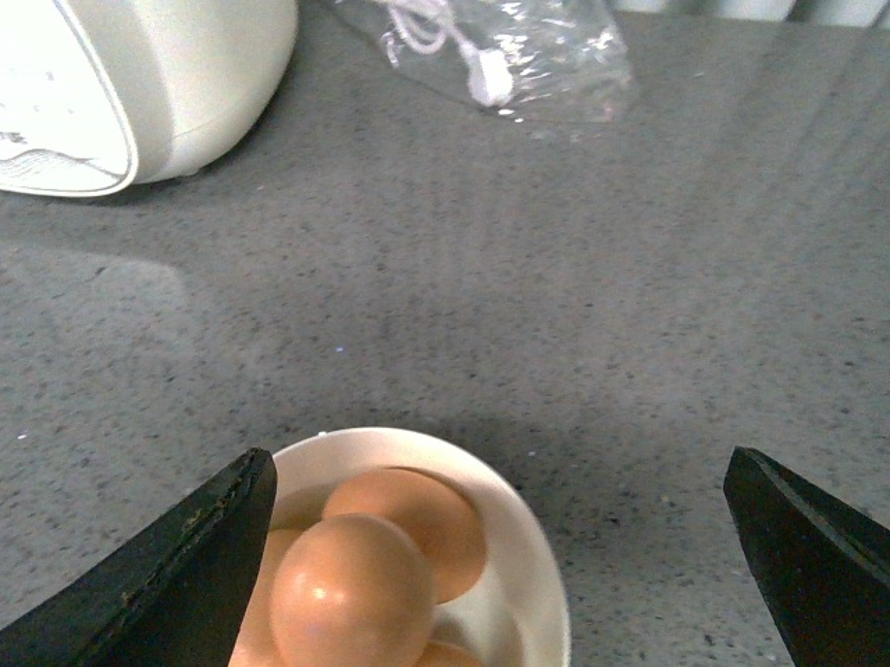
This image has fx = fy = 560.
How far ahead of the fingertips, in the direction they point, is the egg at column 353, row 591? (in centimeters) 0.6 centimeters.
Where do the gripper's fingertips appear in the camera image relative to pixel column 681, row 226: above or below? Below.
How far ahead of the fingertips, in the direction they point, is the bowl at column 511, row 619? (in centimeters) 3.4 centimeters.
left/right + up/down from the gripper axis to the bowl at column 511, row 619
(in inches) 0.5 inches right and 3.9 inches down.
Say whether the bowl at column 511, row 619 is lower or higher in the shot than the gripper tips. Lower.
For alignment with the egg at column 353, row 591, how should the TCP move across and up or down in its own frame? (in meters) 0.029 meters left and 0.045 meters down.
